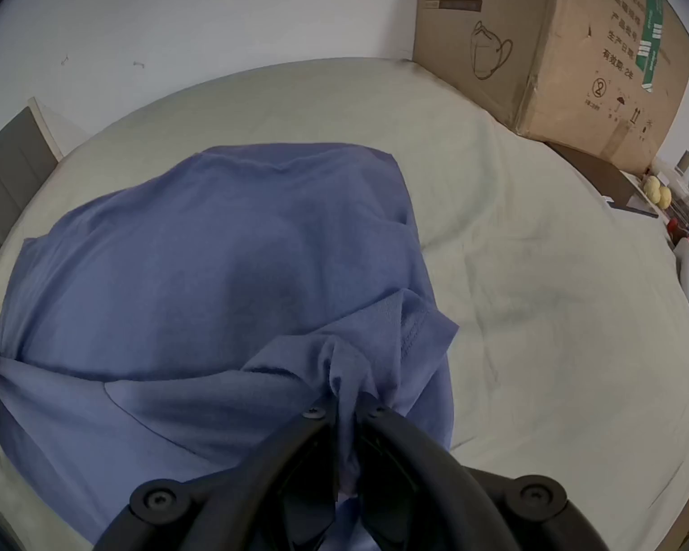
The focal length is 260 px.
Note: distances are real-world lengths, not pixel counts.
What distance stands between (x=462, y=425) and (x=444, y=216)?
150mm

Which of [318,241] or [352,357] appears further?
[318,241]

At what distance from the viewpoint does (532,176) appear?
23.3 cm

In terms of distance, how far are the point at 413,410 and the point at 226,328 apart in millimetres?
112

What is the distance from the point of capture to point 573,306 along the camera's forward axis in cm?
14.4

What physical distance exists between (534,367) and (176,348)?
22.2 cm

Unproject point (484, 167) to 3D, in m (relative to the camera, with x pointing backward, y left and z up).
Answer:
(-0.235, -0.150, 0.118)

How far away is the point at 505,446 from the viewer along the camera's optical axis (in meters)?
0.101

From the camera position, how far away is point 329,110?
315 millimetres

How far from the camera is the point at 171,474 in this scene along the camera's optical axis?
87mm

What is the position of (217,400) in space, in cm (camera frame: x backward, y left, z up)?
(-10.7, 6.3, -6.1)

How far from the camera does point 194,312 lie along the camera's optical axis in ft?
0.469

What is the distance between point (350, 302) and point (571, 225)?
247mm

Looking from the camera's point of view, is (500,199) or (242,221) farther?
(500,199)

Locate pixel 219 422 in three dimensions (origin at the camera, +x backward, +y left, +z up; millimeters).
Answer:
(-103, 62, -72)

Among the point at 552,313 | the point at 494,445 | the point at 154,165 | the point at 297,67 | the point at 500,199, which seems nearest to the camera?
the point at 494,445

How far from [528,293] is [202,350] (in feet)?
0.712

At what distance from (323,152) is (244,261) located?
0.365 feet

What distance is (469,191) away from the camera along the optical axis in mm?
210

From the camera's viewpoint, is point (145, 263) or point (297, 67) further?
point (297, 67)

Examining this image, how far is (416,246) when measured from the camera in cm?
15.4

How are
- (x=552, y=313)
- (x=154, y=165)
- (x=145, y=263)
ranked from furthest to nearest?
(x=154, y=165) → (x=145, y=263) → (x=552, y=313)

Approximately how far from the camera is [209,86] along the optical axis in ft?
1.732
